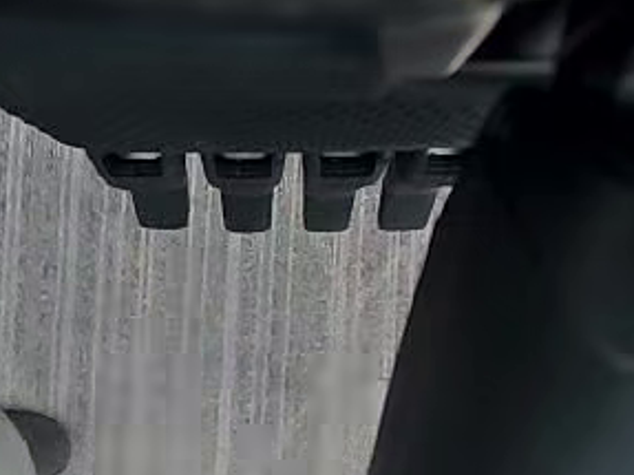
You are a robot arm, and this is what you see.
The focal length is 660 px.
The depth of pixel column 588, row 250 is 0.048 metres.
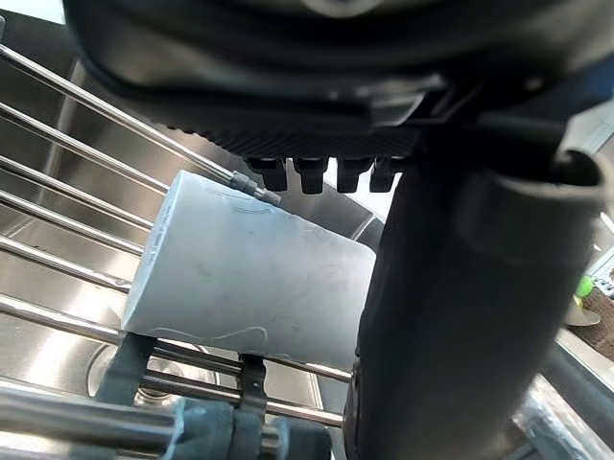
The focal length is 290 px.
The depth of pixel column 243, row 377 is 0.110 metres.
